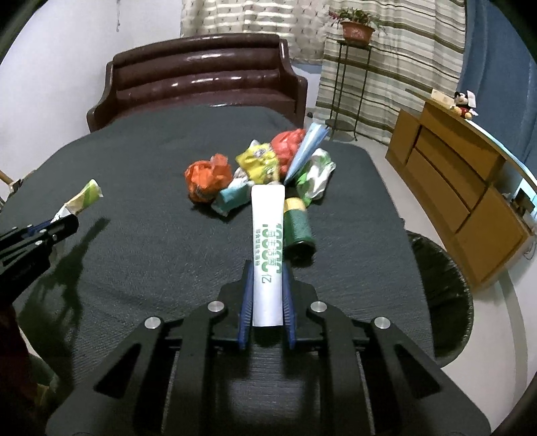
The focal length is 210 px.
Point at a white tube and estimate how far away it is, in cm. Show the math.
Pixel: (267, 197)
Opposite edges: (253, 255), (282, 255)
Apparent size = 282 - 253 = 29 px
Actual size ~ 1.6 cm
Depth = focal length * actual size / apparent size = 210 * 1.6 / 29 = 11.6 cm
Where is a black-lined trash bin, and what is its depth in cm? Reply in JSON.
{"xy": [433, 256], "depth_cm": 29.7}
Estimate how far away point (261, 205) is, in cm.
12.4
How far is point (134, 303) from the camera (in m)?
0.114
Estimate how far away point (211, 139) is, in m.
0.305
